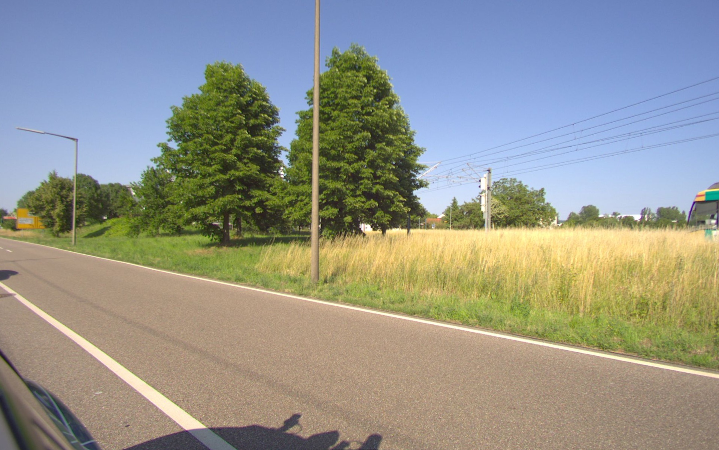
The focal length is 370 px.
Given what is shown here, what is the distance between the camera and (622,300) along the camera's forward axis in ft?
19.4

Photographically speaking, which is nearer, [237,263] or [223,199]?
[237,263]

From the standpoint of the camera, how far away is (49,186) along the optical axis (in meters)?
55.6

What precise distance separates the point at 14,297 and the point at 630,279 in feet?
43.6

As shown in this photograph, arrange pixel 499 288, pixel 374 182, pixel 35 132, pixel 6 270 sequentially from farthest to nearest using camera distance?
1. pixel 35 132
2. pixel 374 182
3. pixel 6 270
4. pixel 499 288

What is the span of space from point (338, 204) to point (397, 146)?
453 centimetres

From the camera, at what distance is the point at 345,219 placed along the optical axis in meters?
18.7

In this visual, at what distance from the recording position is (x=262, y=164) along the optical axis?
2302 centimetres

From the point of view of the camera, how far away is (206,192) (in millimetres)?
19671

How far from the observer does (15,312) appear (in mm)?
7040

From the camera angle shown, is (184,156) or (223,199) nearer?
(223,199)

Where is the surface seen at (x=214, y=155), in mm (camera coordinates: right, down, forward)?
(-7377, -3520, 19733)

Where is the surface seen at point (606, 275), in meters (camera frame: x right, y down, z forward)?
(4.59, 0.92, 6.80)

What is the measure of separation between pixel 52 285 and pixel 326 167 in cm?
1139

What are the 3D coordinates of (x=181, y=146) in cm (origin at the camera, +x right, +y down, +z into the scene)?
(-934, -409, 2026)

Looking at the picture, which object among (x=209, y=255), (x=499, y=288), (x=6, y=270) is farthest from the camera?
(x=209, y=255)

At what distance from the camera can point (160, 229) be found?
197ft

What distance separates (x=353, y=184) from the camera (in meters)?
18.3

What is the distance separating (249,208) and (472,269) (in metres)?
16.0

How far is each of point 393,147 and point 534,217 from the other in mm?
57028

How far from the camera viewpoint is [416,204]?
2664 cm

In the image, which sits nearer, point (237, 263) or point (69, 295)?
point (69, 295)

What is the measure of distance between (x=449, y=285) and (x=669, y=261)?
16.1 ft
